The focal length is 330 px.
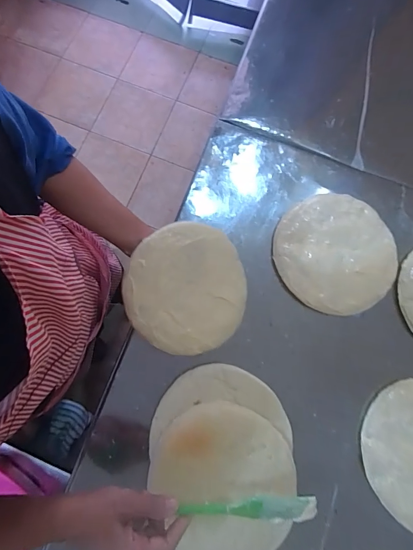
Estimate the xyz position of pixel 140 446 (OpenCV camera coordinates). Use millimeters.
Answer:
(-119, 276, 615)

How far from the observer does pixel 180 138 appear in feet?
4.541

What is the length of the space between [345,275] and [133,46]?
1541 millimetres

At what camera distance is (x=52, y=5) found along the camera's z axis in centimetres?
135.2

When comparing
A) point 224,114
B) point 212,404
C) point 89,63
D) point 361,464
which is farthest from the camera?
point 89,63

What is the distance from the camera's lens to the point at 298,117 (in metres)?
0.703

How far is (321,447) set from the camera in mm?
594

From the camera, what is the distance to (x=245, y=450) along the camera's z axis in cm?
52.5

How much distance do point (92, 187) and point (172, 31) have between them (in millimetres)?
1548

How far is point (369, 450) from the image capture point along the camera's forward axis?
1.930ft

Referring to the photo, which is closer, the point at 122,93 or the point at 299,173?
the point at 299,173

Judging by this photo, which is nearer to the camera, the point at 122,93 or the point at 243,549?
the point at 243,549

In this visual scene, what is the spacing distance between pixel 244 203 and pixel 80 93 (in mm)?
1238

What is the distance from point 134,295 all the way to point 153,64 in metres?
1.409

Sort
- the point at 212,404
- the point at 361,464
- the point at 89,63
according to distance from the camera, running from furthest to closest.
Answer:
the point at 89,63 → the point at 361,464 → the point at 212,404

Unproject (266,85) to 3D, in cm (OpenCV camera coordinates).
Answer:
(13.4, -43.5, 68.2)

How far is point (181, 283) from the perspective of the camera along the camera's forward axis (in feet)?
1.659

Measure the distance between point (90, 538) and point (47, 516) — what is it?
5.3cm

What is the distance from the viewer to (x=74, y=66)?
1.349 meters

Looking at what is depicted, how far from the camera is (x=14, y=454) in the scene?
72.0cm

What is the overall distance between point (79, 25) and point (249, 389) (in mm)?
1804

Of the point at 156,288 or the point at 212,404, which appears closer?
the point at 156,288

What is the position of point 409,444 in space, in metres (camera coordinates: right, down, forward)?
(0.285, 0.228, 0.575)
